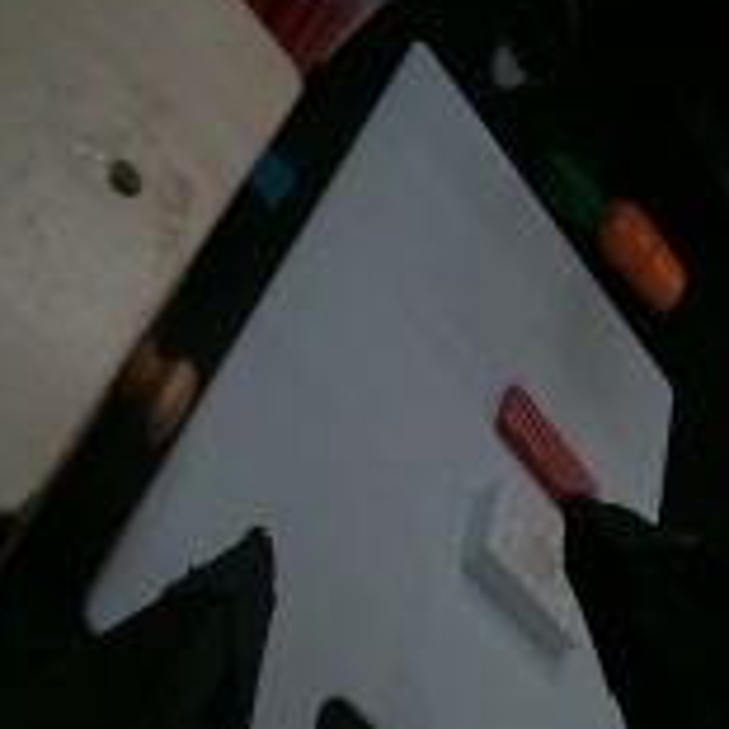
### So how far away from us is the board at 369,435 in this picture? Measure in m. Answer in JSON.
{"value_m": 0.350}

### Checking: how far is the spot at 58,129 from the spot at 547,439? Measure in m. Answer in JSON.
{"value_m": 0.297}

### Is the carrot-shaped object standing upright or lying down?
Lying down

### Distance between the spot at 519,566 and the spot at 402,388 please
Measure in m. Answer in JSON.
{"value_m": 0.088}

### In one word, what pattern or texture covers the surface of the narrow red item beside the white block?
Bumpy

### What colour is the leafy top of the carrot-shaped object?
Dark green

### Work out how far the spot at 519,566 is from the camera's viewpoint. Measure in m. Answer in JSON.
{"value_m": 0.348}

